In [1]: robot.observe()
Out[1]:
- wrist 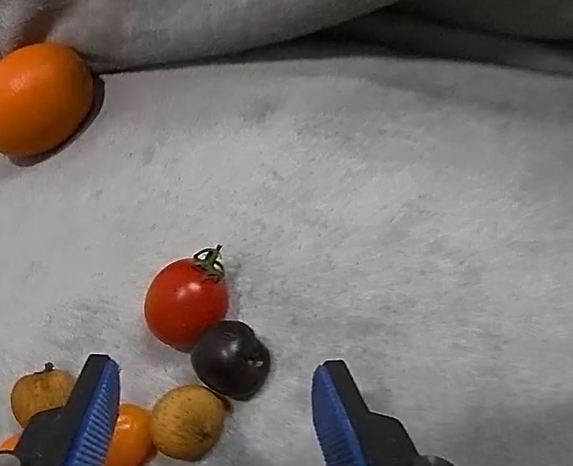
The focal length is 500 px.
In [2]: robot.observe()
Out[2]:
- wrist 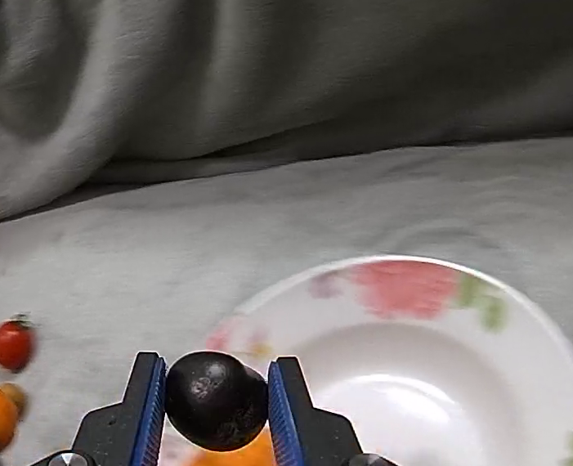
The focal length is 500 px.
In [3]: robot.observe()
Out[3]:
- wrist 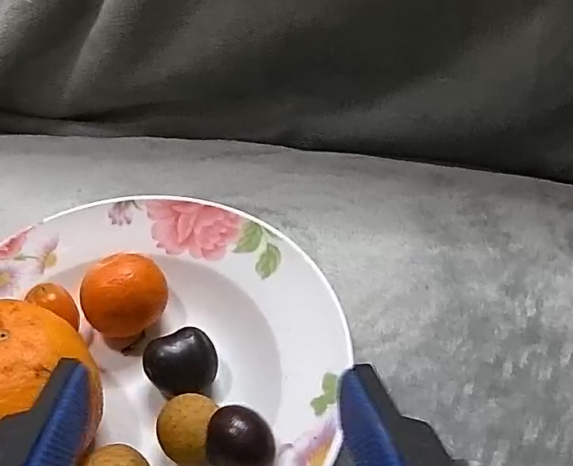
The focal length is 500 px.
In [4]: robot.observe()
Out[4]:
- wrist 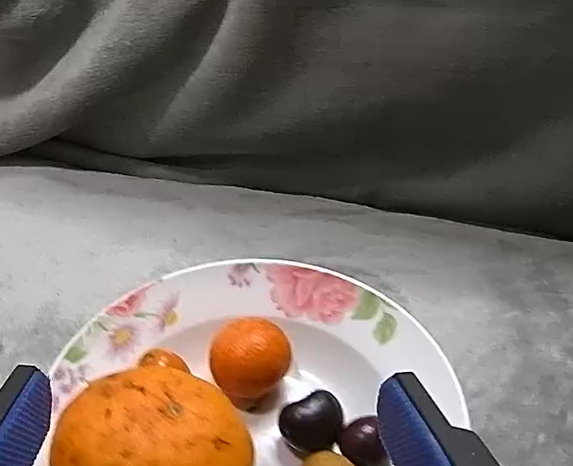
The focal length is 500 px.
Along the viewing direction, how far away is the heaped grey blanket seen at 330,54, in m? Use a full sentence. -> The distance between the lens and the heaped grey blanket seen at 330,54 is 0.28 meters.
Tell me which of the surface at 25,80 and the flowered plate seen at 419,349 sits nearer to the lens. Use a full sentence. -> Out of the surface at 25,80 and the flowered plate seen at 419,349, closest to the camera is the flowered plate seen at 419,349.
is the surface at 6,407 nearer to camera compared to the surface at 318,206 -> Yes
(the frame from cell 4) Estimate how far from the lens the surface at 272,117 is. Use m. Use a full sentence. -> The surface at 272,117 lies at roughly 0.31 meters from the camera.
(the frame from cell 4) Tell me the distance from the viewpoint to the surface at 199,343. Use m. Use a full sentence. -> The picture puts the surface at 199,343 at a depth of 0.24 meters.
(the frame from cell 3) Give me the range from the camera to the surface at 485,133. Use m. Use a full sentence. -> Looking through the camera, the surface at 485,133 is about 0.28 meters away.
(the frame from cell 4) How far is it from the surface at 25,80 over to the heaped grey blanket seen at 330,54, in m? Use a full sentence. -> As the crow flies, the surface at 25,80 to the heaped grey blanket seen at 330,54 is 0.23 meters.
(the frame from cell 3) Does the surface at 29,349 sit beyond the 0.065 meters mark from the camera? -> Yes
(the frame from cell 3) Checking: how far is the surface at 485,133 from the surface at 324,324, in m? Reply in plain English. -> Straight-line distance, the surface at 485,133 to the surface at 324,324: 0.17 meters.
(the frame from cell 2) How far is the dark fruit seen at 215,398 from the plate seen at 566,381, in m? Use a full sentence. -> As the crow flies, the dark fruit seen at 215,398 to the plate seen at 566,381 is 0.13 meters.
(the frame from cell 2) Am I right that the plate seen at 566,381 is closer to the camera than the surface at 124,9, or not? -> Yes
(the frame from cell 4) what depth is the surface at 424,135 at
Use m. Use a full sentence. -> The surface at 424,135 appears at a camera distance of 0.30 meters.
